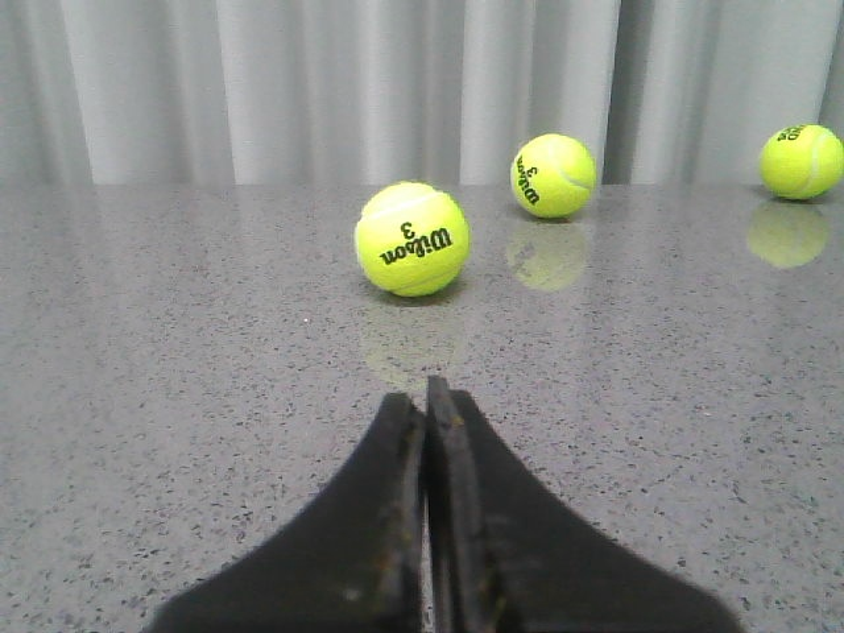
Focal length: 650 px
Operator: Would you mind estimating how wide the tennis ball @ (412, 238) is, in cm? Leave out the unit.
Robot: 6.4
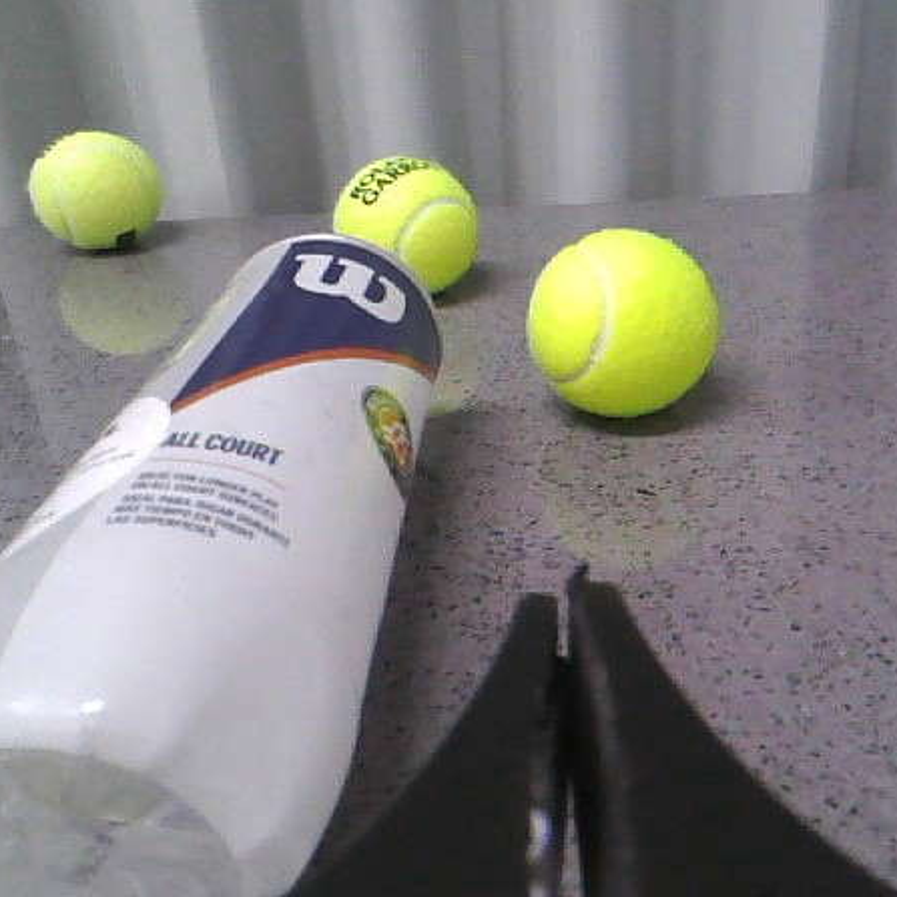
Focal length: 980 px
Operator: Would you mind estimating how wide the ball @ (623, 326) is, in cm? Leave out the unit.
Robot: 6.4
